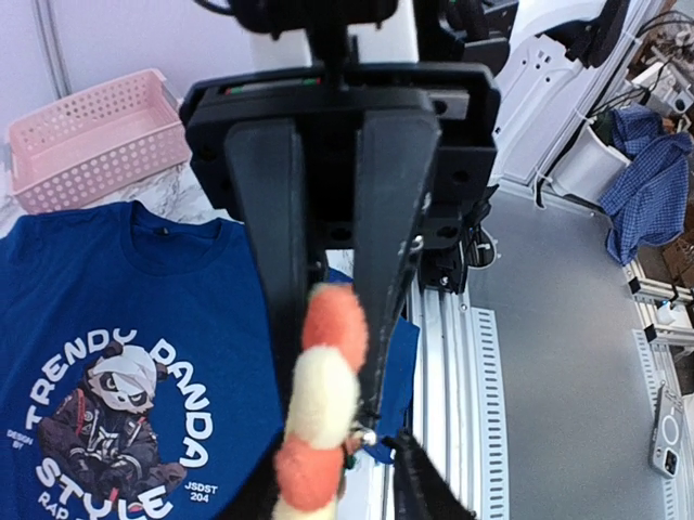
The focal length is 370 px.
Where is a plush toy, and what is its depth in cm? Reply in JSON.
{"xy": [309, 460], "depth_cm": 5.5}
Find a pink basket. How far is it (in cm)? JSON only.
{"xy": [112, 134], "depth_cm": 54.5}
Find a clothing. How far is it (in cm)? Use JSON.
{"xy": [644, 203], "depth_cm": 57.3}
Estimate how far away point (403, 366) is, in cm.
41.8
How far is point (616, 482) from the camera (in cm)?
36.4
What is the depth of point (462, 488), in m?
0.348
